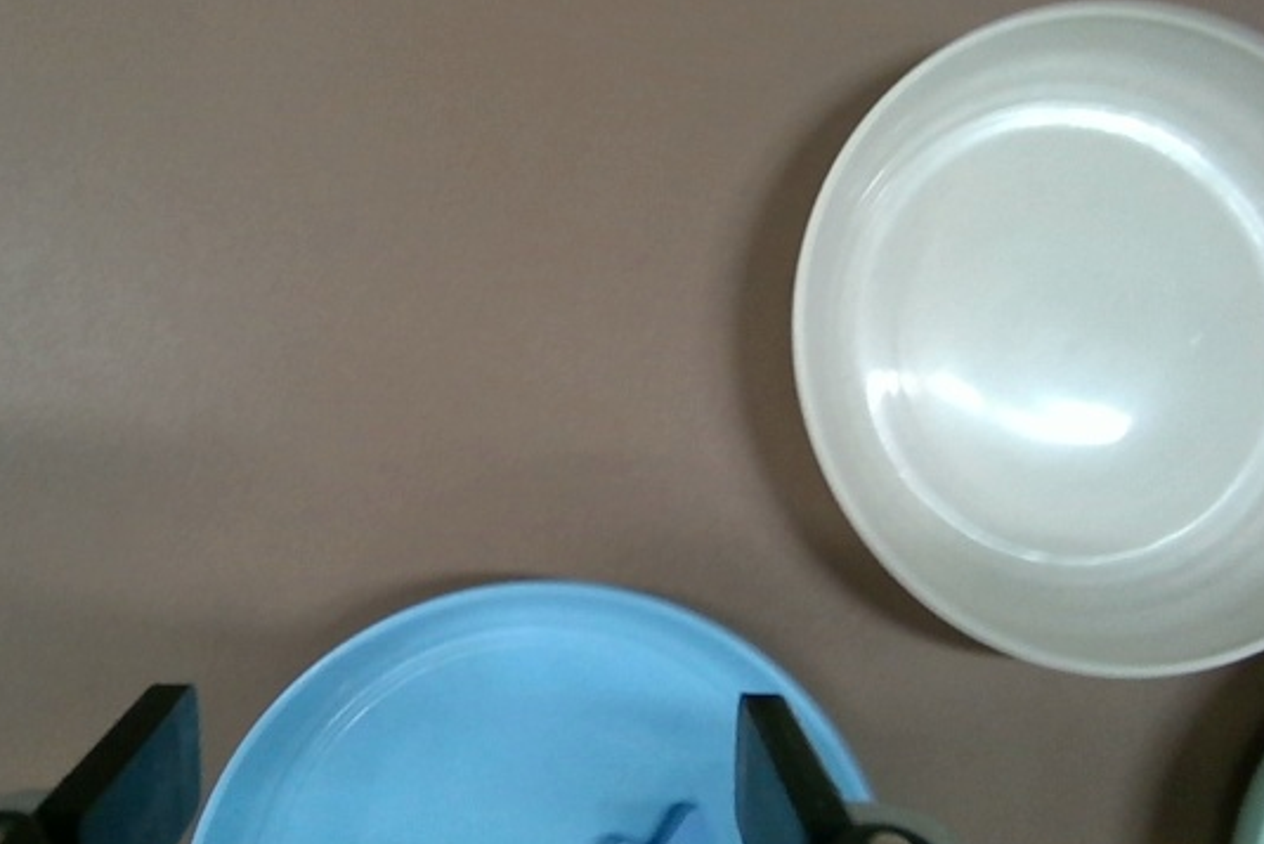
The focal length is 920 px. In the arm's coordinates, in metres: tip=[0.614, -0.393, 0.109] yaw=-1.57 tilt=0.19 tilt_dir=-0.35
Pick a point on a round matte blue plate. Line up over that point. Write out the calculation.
Round matte blue plate: pixel (476, 700)
Spot straight below the gripper: (470, 640)
Offset right in the image ≈ 0.002 m
Offset up in the image ≈ -0.019 m
Image right, in the arm's axes = (cos(yaw), sin(yaw)) = (cos(-1.57), sin(-1.57)) = (0.001, -1.000)
Image up, in the arm's axes = (-sin(yaw), cos(yaw)) = (1.000, 0.001)
Move = offset right × image right + offset up × image up = 0.002 × (0.001, -1.000) + (-0.019) × (1.000, 0.001) = (-0.019, -0.002) m
Target = tip + move = (0.614, -0.393) + (-0.019, -0.002) = (0.595, -0.395) m
Length of the move = √((-0.019)² + (-0.002)²) = 0.019 m
Lined up before moving (within 0.02 m)? 0.019 < 0.02, so yes
